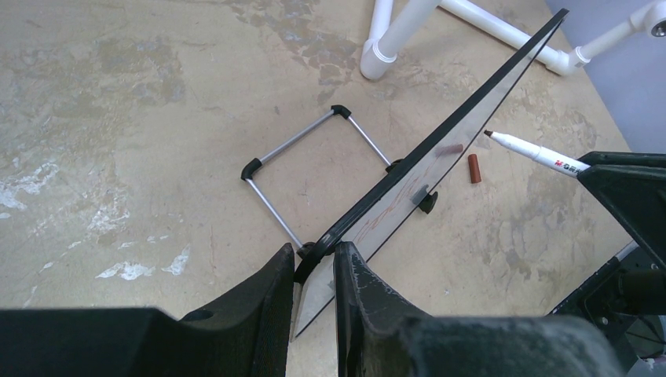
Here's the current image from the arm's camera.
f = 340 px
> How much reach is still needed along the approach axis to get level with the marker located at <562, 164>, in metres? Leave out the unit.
0.061
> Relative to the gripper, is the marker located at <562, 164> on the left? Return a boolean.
false
